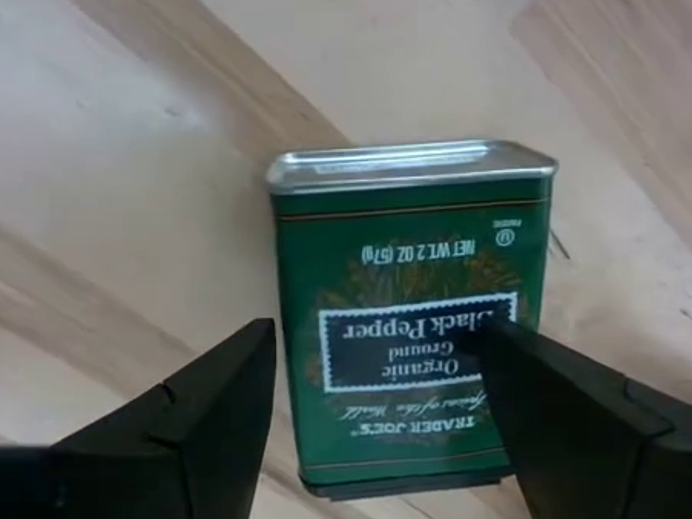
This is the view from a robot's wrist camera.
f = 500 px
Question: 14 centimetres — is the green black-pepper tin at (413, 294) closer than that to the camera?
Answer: yes

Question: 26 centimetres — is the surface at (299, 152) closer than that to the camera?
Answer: yes

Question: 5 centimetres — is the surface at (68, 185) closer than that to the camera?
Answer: no

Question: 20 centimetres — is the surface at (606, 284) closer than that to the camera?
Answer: yes

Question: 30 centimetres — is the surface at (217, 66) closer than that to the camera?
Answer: yes

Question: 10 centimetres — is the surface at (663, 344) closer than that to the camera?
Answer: no

